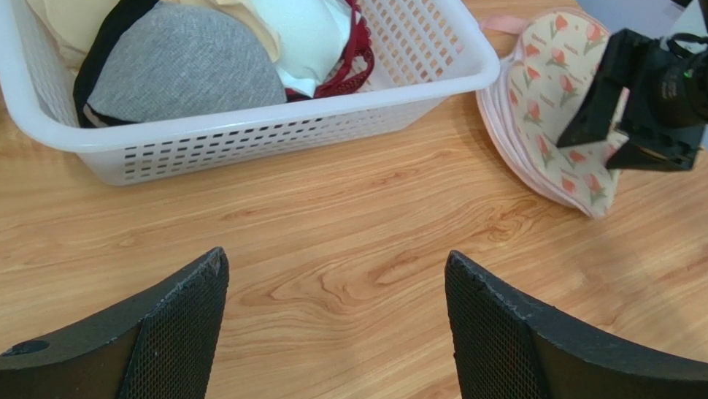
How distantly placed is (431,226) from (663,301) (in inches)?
9.82

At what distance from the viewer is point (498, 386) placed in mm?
101

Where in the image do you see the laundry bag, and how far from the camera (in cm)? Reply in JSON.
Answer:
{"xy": [544, 101], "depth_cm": 49.1}

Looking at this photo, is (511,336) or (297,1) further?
(297,1)

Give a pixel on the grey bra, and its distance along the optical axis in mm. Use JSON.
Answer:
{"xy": [176, 63], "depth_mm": 320}

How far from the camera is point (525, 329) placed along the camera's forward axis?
0.293 ft

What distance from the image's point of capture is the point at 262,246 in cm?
35.2

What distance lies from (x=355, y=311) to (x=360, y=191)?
0.354 ft

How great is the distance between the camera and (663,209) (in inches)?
21.51

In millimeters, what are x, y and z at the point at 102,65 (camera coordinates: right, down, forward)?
(-179, -95, 329)

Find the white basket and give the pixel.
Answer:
(302,128)

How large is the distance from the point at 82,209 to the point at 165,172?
0.060 meters

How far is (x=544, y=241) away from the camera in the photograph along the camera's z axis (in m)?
0.456

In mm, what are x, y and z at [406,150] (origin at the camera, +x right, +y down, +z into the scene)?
(49, -46, 456)

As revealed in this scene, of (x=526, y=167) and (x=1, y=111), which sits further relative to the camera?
(x=526, y=167)

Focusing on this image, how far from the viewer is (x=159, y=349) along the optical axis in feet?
0.304

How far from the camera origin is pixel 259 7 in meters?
0.396

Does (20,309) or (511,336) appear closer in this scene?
(511,336)

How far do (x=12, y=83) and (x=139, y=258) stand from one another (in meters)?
0.131

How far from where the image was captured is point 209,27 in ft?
1.109
